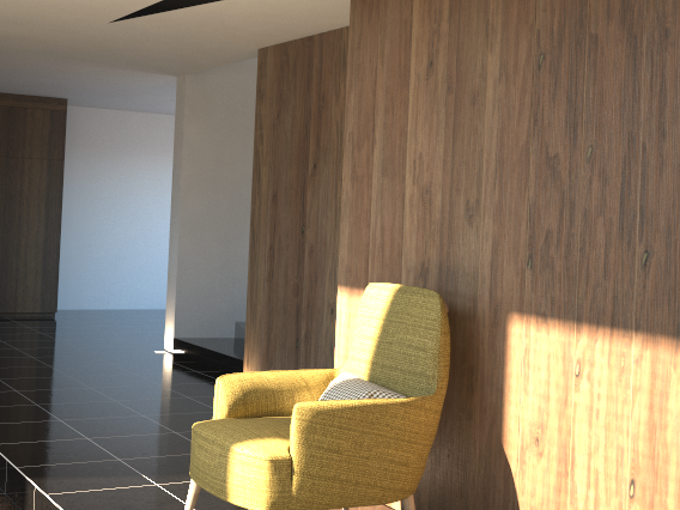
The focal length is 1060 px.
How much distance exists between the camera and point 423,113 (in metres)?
5.03

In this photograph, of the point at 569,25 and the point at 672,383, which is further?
the point at 569,25

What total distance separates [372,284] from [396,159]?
0.67 metres

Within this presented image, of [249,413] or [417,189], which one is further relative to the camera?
[417,189]

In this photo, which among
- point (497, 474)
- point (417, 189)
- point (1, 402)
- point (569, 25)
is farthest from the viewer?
point (1, 402)

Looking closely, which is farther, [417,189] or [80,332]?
[80,332]

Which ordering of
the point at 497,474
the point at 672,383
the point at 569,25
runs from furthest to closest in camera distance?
the point at 497,474 > the point at 569,25 > the point at 672,383

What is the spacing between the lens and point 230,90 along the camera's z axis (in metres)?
10.3

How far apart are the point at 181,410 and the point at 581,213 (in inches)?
159

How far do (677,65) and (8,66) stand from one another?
776cm

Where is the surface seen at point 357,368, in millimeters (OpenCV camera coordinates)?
(77, 510, 4856)

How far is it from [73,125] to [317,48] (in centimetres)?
718

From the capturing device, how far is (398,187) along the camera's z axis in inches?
205

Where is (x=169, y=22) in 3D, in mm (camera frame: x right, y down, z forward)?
(-1191, -1625, 7293)

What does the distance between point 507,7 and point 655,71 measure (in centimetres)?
91

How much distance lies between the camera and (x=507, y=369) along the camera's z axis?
449cm

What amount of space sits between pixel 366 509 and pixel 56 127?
896 centimetres

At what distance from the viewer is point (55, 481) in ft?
17.5

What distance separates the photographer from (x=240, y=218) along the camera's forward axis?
1042 centimetres

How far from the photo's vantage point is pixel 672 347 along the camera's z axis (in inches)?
148

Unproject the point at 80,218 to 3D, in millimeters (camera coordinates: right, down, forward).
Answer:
(-3446, -485, 13988)

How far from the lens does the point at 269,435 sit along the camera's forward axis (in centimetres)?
425

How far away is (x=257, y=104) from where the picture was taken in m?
8.33
